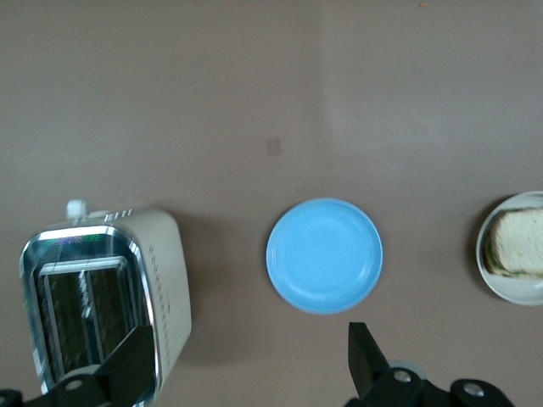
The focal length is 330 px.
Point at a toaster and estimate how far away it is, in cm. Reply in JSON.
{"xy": [104, 273], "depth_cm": 41.0}
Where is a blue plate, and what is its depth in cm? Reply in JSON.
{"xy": [325, 248], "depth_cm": 57.1}
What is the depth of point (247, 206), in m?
0.57
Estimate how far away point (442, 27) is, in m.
0.54
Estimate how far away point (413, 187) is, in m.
0.57
